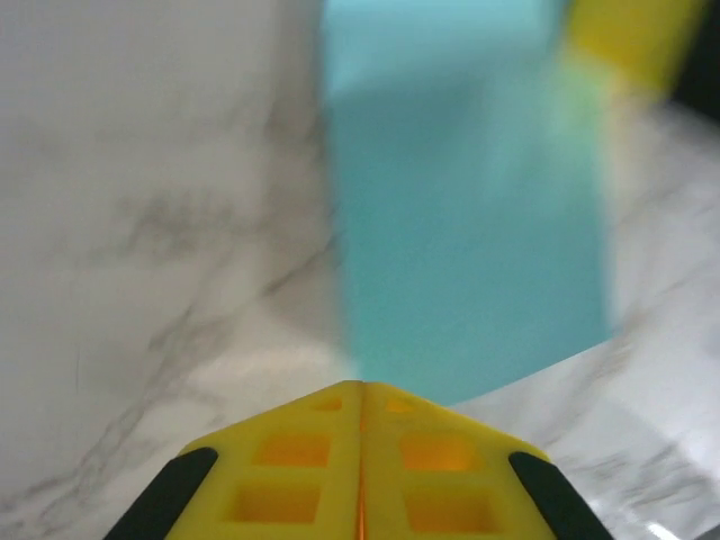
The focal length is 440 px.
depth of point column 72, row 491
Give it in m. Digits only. 0.101
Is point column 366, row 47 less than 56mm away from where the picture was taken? no
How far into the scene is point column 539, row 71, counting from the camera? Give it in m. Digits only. 0.127
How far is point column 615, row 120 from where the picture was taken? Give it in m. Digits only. 0.148
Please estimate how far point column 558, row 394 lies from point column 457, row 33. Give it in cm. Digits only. 14.0
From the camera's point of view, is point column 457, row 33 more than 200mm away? no
